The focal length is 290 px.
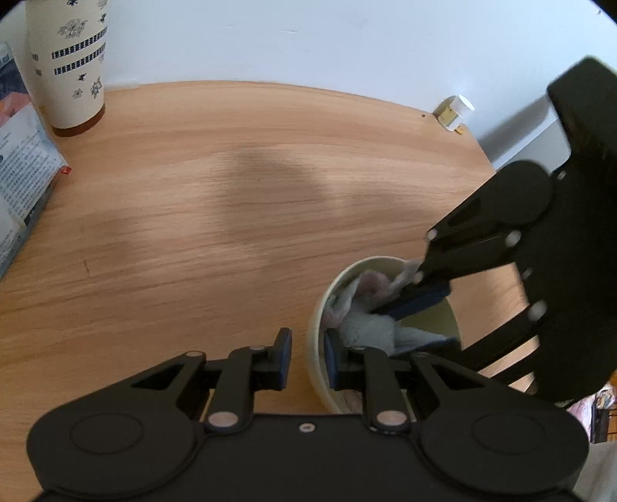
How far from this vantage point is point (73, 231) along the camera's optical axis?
16.6 cm

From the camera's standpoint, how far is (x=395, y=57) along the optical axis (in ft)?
1.034

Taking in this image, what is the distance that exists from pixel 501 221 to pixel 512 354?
27.6 cm

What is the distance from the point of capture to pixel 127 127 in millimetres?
217

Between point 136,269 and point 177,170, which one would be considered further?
point 177,170

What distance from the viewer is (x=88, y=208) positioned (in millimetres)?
177

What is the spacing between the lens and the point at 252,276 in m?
0.211

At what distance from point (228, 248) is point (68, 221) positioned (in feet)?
0.458

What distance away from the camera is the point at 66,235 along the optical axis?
162mm

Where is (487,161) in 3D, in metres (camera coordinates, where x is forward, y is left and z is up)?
(0.477, -0.361, 0.205)

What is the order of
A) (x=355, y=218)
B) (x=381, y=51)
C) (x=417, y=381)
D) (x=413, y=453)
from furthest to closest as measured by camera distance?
1. (x=381, y=51)
2. (x=355, y=218)
3. (x=417, y=381)
4. (x=413, y=453)

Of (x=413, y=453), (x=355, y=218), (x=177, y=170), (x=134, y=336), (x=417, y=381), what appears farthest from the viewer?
(x=355, y=218)

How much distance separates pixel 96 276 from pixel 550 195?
274 mm

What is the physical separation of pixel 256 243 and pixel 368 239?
107 mm

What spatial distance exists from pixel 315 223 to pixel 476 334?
0.216 meters

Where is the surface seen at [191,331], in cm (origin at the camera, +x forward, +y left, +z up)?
(17.8, 7.9, -4.7)

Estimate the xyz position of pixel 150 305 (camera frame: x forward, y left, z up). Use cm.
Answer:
(17.3, 10.9, -3.0)

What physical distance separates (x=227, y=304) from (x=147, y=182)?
0.123 metres

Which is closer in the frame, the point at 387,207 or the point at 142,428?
the point at 142,428

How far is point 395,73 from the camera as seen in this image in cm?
34.6

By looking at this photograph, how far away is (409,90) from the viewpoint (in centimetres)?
38.4

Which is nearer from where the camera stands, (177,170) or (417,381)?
(417,381)

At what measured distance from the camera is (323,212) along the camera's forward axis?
26.0 cm
